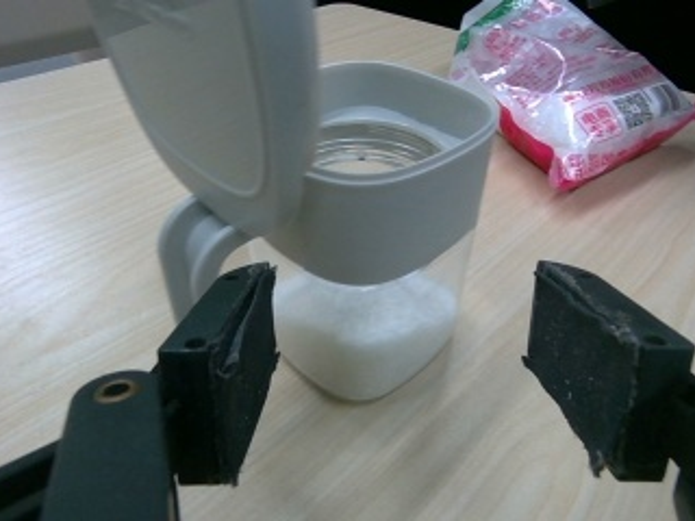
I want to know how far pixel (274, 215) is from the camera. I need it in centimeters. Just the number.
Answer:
10.4
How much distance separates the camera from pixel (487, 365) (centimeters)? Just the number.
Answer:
19.6
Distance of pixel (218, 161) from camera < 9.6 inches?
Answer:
yes
